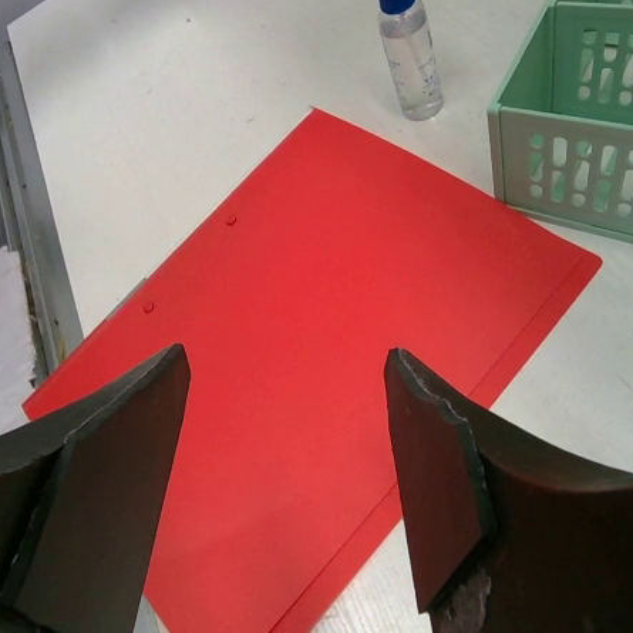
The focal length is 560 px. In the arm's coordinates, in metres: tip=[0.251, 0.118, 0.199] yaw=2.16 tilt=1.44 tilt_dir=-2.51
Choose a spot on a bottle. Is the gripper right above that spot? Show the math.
Bottle: pixel (401, 20)
Spot straight below the gripper: (401, 498)
Error right in the image ≈ 0.039 m
Error up in the image ≈ 0.271 m
Image right, in the arm's axes = (cos(yaw), sin(yaw)) = (cos(2.16), sin(2.16)) = (-0.556, 0.831)
Image up, in the arm's axes = (-sin(yaw), cos(yaw)) = (-0.831, -0.556)
Move = error right * image right + error up * image up = 0.039 * (-0.556, 0.831) + 0.271 * (-0.831, -0.556) = (-0.247, -0.118) m
New position = tip + move = (0.251, 0.118) + (-0.247, -0.118) = (0.004, 0.000) m
Length of the move = sqrt((-0.247)^2 + (-0.118)^2) = 0.274 m
Lined up (within 0.02 m)? 0.274 >= 0.02, so no
